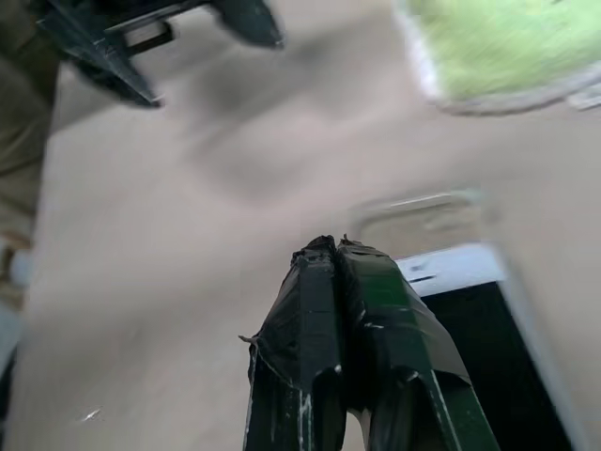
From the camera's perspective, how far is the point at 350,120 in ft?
0.643

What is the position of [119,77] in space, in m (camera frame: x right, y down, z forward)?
(-0.077, -0.065, 0.161)

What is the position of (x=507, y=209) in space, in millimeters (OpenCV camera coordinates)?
(84, -6, 146)

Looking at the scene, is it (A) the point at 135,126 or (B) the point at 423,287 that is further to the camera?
(A) the point at 135,126

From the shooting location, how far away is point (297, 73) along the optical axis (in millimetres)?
220

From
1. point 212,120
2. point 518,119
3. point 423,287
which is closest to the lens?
point 423,287

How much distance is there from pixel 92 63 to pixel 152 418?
0.495 feet

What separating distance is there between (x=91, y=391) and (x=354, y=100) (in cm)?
18.5

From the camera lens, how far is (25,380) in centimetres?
16.0

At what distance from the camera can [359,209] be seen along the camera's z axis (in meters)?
0.167

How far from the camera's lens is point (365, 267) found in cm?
7.6

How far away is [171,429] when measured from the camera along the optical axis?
133 millimetres

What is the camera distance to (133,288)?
0.551 ft

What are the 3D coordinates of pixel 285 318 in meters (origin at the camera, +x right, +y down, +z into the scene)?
(-0.002, 0.016, 0.065)

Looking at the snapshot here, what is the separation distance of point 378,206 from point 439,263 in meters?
0.043

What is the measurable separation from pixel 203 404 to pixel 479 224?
0.127m

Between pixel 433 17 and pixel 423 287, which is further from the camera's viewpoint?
pixel 433 17

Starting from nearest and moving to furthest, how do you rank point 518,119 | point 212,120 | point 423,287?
point 423,287, point 518,119, point 212,120

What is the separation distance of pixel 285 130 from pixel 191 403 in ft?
0.456

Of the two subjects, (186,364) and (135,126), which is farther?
(135,126)

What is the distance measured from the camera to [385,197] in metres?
0.166

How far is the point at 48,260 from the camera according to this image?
0.624 ft
